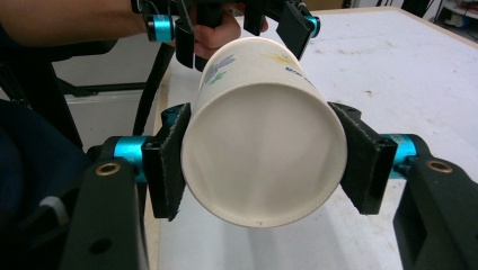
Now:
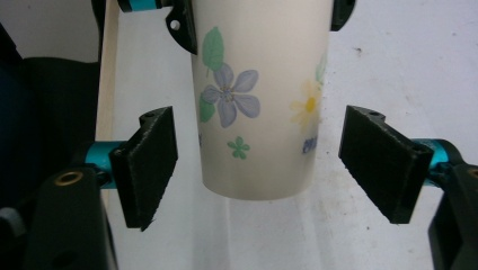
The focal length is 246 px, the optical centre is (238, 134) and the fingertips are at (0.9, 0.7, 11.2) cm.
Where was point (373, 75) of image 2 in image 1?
[389, 108]
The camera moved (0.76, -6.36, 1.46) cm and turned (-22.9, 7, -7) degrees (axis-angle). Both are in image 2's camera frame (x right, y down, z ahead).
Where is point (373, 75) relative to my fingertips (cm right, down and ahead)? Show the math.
Same point in image 1: (389, 108)
Lens distortion: small
Corrected for the turn = (389, 108) rotated by (22.9, -7, 7) degrees = (372, 23)
Parallax in y = 23 - 75 = -52 px
Pixels from centre = 23 - 134 = -111 px
Depth = (focal length · move down - pixels from centre · move ahead) / parallax = (246 · (-6.36) - (-111) · 1.46) / (-52) = (-1564.56 - (-162.06)) / (-52) = -1402.5 / (-52) = 27.0 cm
Right of the camera = (x - centre x) · depth / focal length = (373 - 238) · 27.0 / 246 = 14.8 cm
Down from the camera = (y - centre y) · depth / focal length = (75 - 134) · 27.0 / 246 = -6.5 cm
Offset = (right, down, depth) - fingertips = (14.8, -6.5, 27.0) - (0.9, 0.7, 11.2) = (13.9, -7.2, 15.8) cm
Would the fingertips close on that exact spot? no
